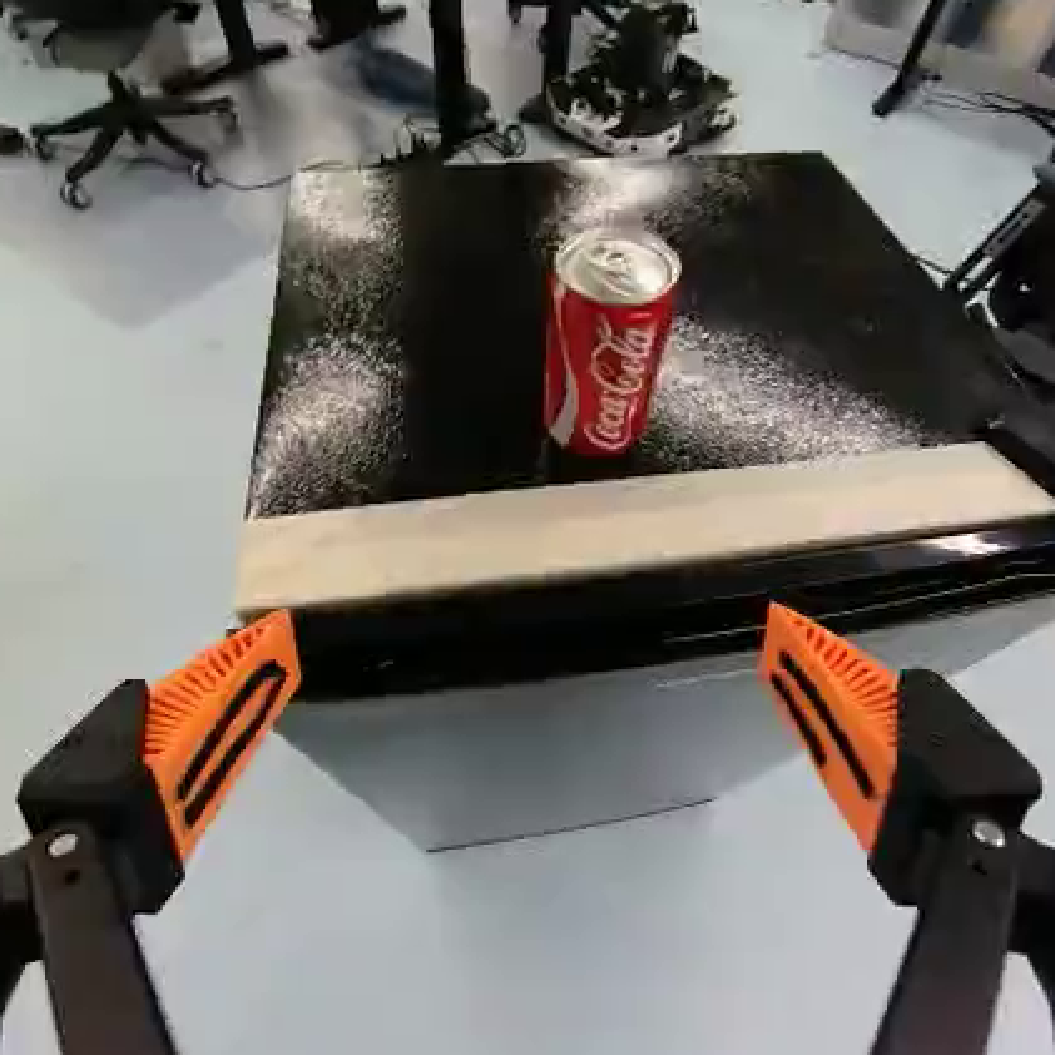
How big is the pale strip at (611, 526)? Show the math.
Actual size ≈ 41.8 cm
Edges: (240, 568), (1029, 479)
Apparent size = √((1029 - 240)² + (568 - 479)²) = 794 px
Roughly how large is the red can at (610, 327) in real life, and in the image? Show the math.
Actual size ≈ 11.0 cm
Edges: (596, 455), (621, 228)
Apparent size = √((621 - 596)² + (455 - 228)²) = 228 px
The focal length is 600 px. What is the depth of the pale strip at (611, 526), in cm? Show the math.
Depth = focal length · actual size / apparent size = 600 · 41.8 / 794 = 31.6 cm
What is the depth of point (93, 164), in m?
1.830
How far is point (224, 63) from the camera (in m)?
2.415
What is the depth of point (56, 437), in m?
1.317
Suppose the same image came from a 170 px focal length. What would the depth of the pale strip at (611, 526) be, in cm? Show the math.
Depth = focal length · actual size / apparent size = 170 · 41.8 / 794 = 8.9 cm
